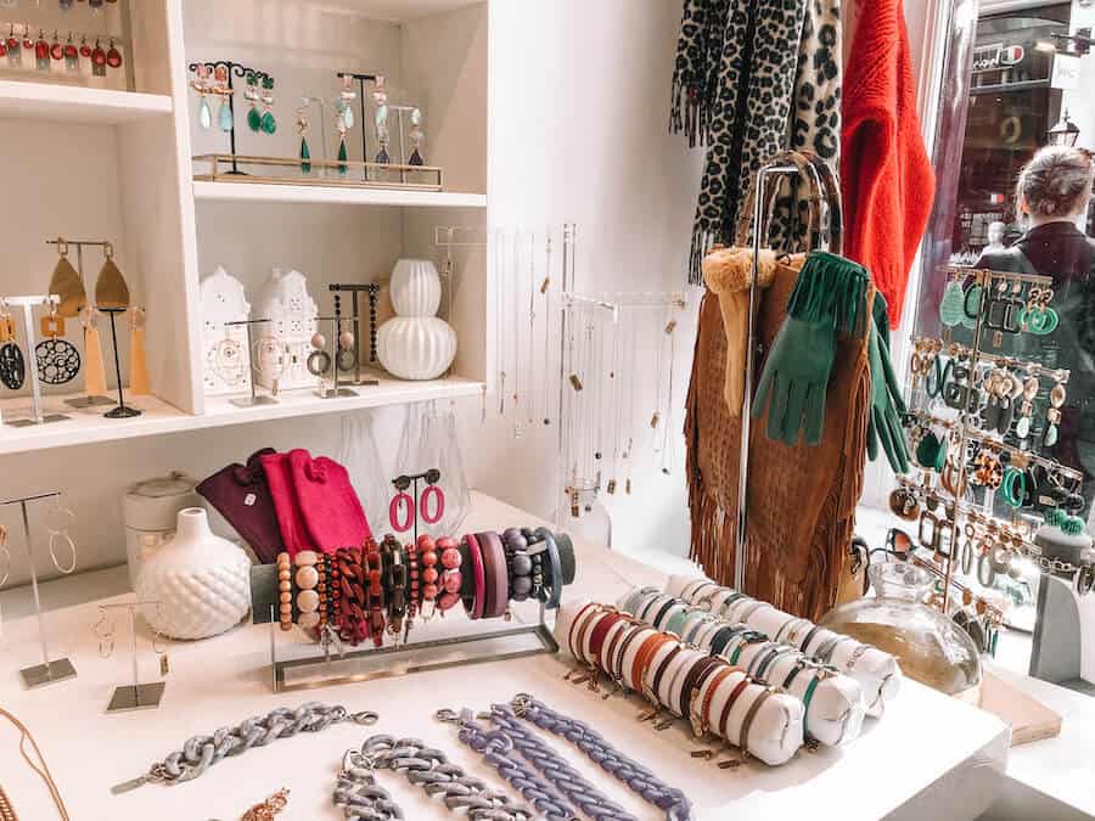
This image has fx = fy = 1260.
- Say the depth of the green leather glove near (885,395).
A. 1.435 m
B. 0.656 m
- A
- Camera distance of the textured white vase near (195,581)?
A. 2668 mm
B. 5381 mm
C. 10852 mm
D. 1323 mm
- D
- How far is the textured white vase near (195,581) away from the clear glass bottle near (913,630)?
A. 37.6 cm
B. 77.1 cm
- B
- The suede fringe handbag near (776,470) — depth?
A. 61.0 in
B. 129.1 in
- A
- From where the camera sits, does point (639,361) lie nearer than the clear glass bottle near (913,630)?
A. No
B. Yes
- A
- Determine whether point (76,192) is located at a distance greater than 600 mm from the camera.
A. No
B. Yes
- B
